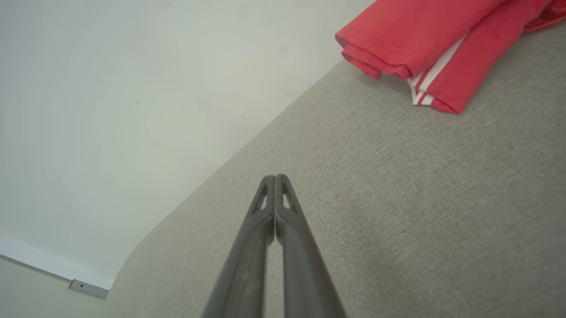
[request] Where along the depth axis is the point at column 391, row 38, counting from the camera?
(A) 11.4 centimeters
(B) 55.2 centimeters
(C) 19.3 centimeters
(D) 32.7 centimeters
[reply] (C)
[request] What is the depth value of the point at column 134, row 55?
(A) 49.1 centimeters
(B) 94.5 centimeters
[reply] (A)
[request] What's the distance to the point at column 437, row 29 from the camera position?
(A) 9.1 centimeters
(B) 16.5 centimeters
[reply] (B)
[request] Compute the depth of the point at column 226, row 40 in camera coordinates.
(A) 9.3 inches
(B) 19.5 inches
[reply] (B)
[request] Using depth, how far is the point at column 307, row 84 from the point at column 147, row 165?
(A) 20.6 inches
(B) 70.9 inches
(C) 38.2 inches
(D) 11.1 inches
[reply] (A)
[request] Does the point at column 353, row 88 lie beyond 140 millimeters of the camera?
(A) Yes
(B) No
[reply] (A)
